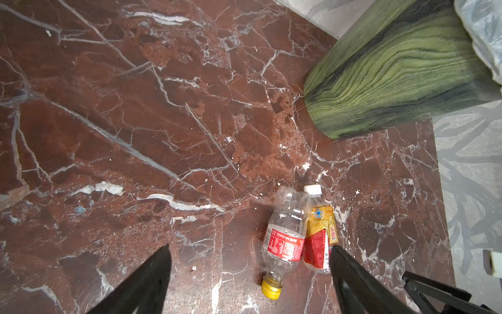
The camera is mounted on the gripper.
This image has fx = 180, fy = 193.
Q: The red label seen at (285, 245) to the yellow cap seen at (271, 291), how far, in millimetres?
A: about 71 millimetres
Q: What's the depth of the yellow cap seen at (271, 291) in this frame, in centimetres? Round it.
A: about 27 centimetres
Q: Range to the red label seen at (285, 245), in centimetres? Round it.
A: about 26 centimetres
